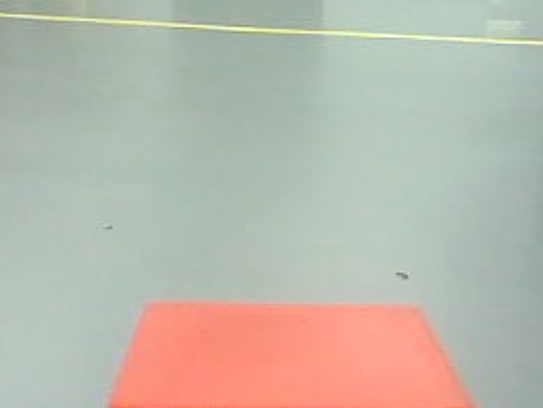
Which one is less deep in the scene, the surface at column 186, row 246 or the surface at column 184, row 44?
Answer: the surface at column 186, row 246
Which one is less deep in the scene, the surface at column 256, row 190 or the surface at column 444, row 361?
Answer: the surface at column 444, row 361
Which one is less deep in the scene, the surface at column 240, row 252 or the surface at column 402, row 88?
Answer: the surface at column 240, row 252
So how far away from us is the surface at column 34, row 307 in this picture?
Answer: 7.1ft
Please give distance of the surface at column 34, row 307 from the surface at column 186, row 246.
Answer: 1.4ft
